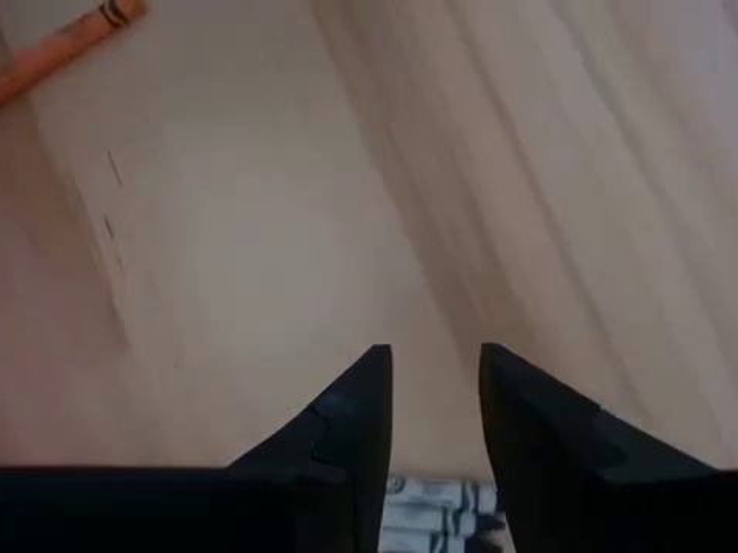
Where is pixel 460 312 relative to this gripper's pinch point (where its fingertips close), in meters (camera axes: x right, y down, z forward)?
(0.018, -0.006, 0.071)

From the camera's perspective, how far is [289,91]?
0.623 feet

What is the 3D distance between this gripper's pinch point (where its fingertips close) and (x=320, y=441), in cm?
4.9

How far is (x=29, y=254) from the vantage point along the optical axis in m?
0.19

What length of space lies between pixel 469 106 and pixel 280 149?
73 millimetres

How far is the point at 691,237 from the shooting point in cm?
17.7

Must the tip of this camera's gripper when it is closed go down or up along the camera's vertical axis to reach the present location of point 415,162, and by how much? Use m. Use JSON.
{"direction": "up", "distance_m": 0.061}

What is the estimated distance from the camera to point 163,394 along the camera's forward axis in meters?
0.18

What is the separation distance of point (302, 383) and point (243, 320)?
3.1cm

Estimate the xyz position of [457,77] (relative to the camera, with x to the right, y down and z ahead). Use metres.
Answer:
(0.033, -0.075, 0.186)

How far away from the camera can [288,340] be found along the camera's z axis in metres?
0.18

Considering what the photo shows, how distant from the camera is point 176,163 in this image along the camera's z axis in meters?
0.19

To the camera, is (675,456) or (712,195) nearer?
(675,456)

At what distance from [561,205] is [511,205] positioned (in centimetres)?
1.9

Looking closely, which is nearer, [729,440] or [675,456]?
[675,456]

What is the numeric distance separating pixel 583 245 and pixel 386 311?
76 millimetres

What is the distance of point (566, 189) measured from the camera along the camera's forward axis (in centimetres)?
18.1

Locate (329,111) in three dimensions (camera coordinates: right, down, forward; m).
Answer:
(-0.015, -0.062, 0.188)

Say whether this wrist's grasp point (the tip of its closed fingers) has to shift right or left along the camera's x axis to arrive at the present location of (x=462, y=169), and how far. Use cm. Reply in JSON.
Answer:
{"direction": "right", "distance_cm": 2.0}

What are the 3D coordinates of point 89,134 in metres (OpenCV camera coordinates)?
(-0.107, -0.054, 0.194)

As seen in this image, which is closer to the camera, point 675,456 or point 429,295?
point 675,456

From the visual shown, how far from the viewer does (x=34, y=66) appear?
194 mm

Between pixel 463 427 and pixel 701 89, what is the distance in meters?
0.15

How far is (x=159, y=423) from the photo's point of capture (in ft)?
0.60
